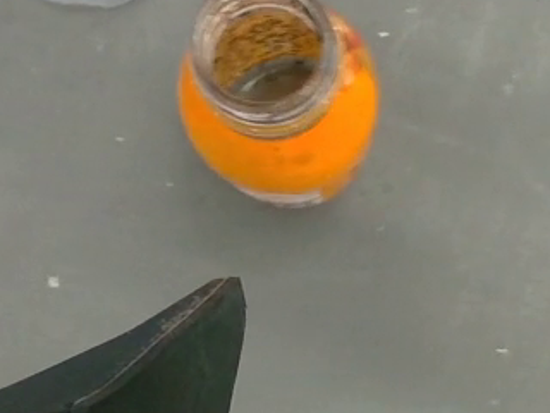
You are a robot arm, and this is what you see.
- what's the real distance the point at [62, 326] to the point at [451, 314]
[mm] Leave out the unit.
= 157
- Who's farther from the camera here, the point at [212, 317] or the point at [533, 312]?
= point at [533, 312]
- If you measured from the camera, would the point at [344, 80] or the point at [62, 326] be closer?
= point at [344, 80]
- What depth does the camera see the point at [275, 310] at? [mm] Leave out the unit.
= 278
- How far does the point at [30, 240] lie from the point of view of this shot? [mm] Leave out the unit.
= 291
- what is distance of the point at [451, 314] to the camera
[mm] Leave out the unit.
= 271
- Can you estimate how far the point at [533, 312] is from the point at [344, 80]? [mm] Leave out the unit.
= 142
